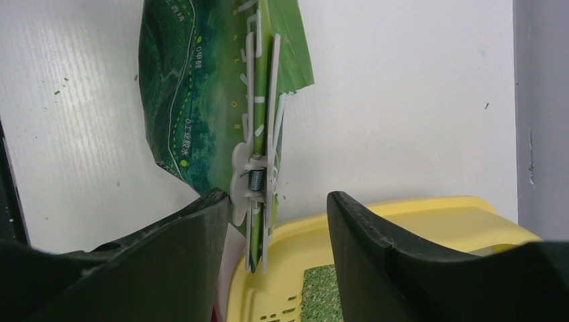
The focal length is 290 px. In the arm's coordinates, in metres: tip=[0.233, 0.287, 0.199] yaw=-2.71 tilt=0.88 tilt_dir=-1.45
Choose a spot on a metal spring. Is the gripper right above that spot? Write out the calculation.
Metal spring: at (255, 178)
Spot straight below the gripper: (271, 191)
Error right in the picture ≈ -0.007 m
Error up in the picture ≈ 0.008 m
Picture right, in the arm's axes = (cos(yaw), sin(yaw)) = (cos(-2.71), sin(-2.71)) = (-0.908, -0.418)
Picture up, in the arm's axes = (-sin(yaw), cos(yaw)) = (0.418, -0.908)
Move = error right × picture right + error up × picture up = -0.007 × (-0.908, -0.418) + 0.008 × (0.418, -0.908) = (0.010, -0.004) m
New position = tip + move = (0.233, 0.287) + (0.010, -0.004) = (0.243, 0.283) m
Length of the move = √(0.010² + (-0.004)²) = 0.011 m
Lined up (within 0.02 m)? 0.011 < 0.02, so yes
